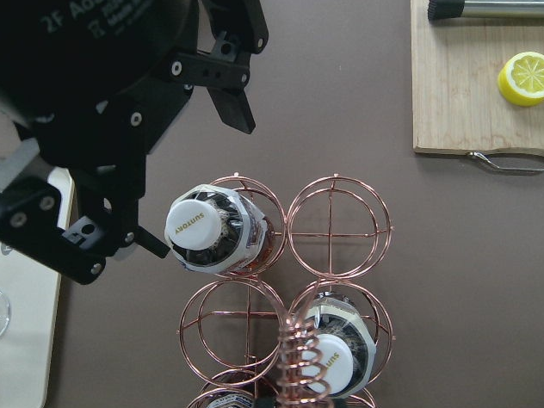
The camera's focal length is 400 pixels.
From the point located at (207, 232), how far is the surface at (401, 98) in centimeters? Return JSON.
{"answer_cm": 34.9}

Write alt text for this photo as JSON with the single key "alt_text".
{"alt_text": "A black robotic gripper above a copper-coloured wire rack holding white-capped bottles, with a wooden board nearby"}

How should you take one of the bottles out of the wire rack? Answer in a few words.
Grip it firmly and pull gently

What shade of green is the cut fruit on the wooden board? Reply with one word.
Yellow

